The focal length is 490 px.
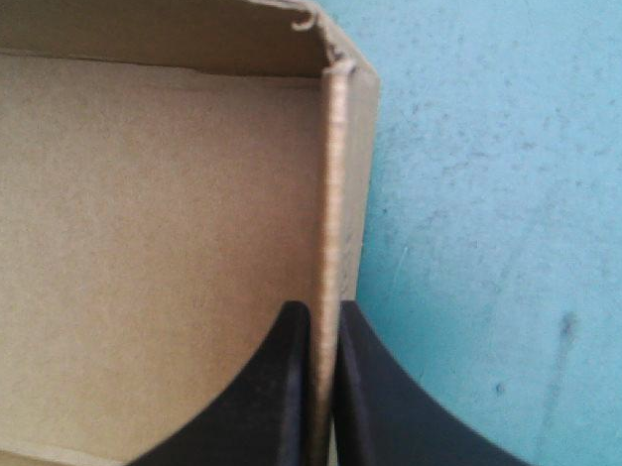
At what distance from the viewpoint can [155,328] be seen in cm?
21.6

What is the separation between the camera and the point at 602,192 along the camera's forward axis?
20.7 cm

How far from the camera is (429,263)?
21.4 centimetres

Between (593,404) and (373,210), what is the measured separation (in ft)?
0.389

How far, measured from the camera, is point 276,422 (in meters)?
0.072

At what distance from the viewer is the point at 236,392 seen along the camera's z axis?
3.21 inches

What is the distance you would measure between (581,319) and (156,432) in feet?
0.617

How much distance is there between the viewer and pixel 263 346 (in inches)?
3.81

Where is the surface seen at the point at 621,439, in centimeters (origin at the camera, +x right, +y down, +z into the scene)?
(12.5, 8.3, 20.2)

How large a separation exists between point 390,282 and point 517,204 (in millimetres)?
64

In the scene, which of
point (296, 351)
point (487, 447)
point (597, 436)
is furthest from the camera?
point (597, 436)

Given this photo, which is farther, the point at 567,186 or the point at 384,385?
the point at 567,186

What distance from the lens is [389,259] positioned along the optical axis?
8.50 inches

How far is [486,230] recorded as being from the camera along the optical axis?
0.694 feet

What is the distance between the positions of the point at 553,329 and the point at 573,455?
0.166 ft

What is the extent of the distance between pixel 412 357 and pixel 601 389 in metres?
0.076

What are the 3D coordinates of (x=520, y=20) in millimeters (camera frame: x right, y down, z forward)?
(92, -94, 214)

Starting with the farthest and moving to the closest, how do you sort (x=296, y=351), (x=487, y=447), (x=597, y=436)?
(x=597, y=436), (x=296, y=351), (x=487, y=447)

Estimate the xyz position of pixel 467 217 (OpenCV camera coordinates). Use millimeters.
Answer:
(68, -7, 213)

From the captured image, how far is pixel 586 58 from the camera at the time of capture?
210 mm

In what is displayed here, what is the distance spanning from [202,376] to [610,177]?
19.2 centimetres

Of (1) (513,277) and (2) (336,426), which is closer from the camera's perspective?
(2) (336,426)

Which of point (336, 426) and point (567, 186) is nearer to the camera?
point (336, 426)
